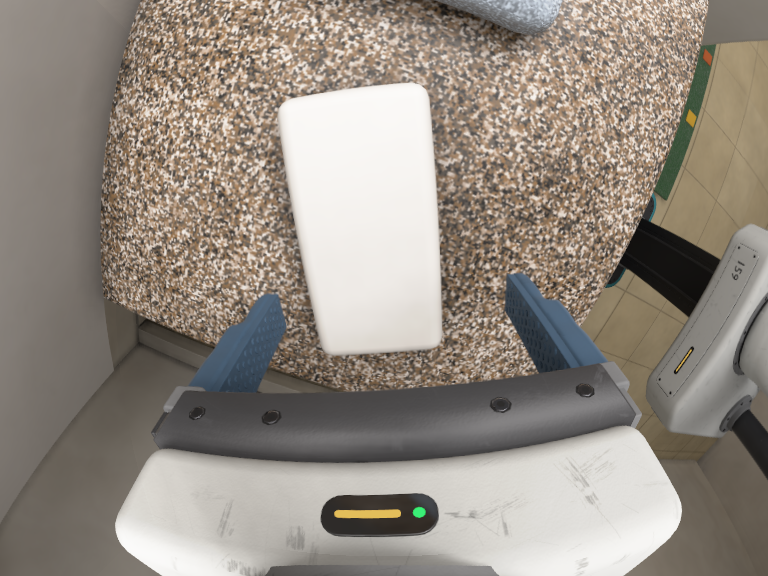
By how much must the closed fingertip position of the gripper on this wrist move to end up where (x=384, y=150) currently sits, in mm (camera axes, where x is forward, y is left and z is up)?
(17, 4, 83)

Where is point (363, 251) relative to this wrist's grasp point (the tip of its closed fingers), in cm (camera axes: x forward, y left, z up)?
(4.4, 1.7, 2.9)

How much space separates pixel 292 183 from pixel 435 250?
96 mm

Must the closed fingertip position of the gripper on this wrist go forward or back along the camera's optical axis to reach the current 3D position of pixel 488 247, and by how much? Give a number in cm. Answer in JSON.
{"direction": "forward", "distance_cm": 7.7}

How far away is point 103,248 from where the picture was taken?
24.5cm

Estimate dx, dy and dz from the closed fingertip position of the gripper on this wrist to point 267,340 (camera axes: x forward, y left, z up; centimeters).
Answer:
(-2.0, 5.5, -1.6)

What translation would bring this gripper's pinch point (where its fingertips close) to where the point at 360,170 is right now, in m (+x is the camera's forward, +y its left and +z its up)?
(0.022, 0.017, 0.073)

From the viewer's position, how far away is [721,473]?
5.670 ft

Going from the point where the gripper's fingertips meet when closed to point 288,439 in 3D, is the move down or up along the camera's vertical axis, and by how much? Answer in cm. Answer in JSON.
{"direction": "down", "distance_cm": 2.5}

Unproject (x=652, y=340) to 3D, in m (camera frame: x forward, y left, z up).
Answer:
(1.411, -1.427, -0.279)

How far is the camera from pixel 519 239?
23.7cm

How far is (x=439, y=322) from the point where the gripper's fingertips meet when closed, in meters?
0.079

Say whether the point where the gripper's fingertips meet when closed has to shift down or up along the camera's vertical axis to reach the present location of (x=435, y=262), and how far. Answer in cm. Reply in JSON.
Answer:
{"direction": "up", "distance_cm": 2.3}

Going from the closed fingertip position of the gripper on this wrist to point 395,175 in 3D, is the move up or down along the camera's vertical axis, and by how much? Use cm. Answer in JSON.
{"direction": "up", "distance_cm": 7.0}

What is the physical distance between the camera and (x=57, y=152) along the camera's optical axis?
15.2 centimetres

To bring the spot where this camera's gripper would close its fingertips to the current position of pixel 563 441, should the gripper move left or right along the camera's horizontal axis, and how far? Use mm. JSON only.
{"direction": "right", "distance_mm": 31}

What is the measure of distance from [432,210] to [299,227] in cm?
8.1

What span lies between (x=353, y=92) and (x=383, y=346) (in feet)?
0.544

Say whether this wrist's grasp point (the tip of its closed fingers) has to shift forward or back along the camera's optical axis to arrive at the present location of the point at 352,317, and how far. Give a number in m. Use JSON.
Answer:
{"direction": "forward", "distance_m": 0.064}

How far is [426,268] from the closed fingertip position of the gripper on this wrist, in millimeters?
56
